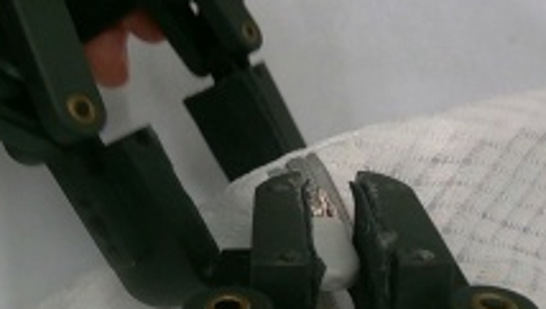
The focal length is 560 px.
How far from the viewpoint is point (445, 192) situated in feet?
0.53

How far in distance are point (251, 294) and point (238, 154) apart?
0.08 m

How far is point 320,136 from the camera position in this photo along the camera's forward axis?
7.42 inches

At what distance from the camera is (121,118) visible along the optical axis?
0.21m

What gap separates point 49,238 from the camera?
18.5 centimetres

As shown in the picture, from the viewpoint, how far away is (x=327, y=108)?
0.638ft

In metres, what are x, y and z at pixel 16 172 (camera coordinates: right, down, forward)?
(-0.092, 0.007, 0.204)

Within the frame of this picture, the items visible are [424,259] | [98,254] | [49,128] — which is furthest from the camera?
[98,254]

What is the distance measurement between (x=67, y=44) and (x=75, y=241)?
9.2cm

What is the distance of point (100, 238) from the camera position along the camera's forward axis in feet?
0.38

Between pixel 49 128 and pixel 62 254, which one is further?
pixel 62 254

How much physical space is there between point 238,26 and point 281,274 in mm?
87

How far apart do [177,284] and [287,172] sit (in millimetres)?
32

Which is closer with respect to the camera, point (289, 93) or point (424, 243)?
point (424, 243)

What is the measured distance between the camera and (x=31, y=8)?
0.10 metres

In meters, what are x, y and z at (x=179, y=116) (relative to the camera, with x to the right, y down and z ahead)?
(-0.033, -0.013, 0.203)

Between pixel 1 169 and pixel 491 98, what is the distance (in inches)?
6.89

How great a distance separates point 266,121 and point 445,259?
0.264ft

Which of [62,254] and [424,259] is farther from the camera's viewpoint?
[62,254]

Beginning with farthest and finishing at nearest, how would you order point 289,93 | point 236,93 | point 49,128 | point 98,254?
point 289,93, point 98,254, point 236,93, point 49,128

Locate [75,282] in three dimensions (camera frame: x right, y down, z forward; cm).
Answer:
(-6.1, 4.0, 17.3)

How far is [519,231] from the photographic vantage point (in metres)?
0.15

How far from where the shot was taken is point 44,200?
0.19 meters
